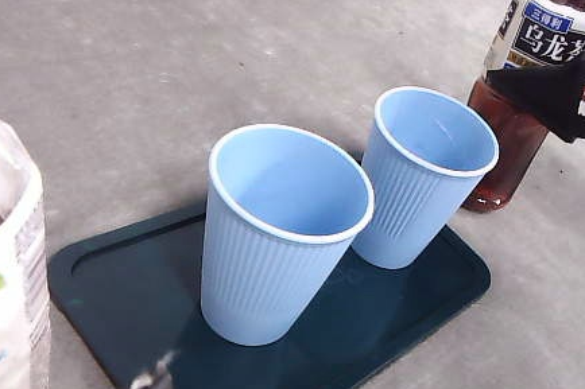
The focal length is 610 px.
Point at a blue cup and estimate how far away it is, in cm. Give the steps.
Position in the image: (289, 197)
Edges: (280, 335), (295, 128)
Apparent span = √((295 - 280)² + (335 - 128)²) = 208 px
True span ≈ 12.0 cm
Distance from the camera = focal length · true span / apparent span = 610 · 12.0 / 208 = 35.2 cm
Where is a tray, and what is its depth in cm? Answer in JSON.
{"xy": [124, 284], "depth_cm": 36.3}
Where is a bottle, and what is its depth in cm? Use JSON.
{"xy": [550, 24], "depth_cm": 42.2}
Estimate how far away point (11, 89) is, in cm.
44.0
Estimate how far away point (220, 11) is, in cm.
61.3
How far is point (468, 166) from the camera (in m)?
0.415
